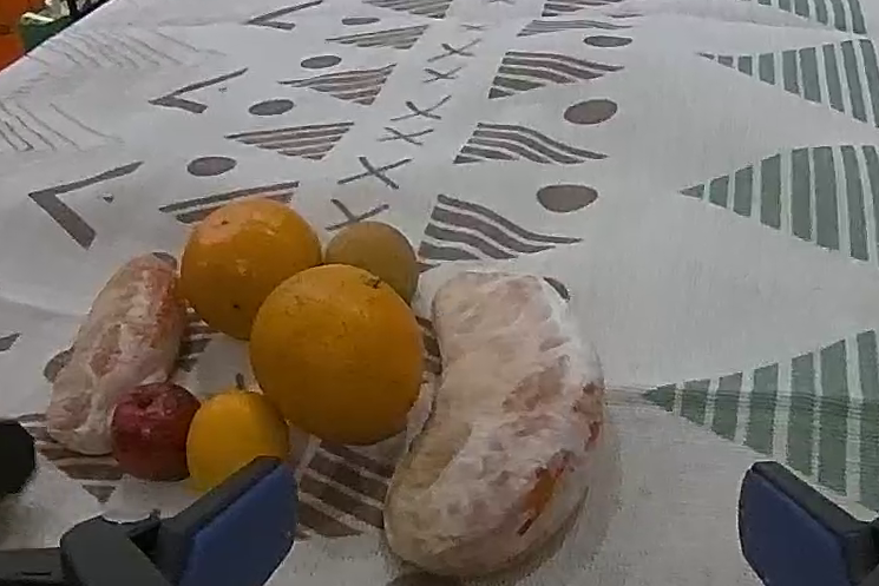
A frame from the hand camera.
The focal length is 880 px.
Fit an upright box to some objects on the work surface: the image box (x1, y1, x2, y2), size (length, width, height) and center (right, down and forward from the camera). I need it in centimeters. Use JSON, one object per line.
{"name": "red round fruit", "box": [110, 382, 199, 480], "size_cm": [2.3, 1.6, 1.8], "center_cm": [-6.8, 3.5, 20.5]}

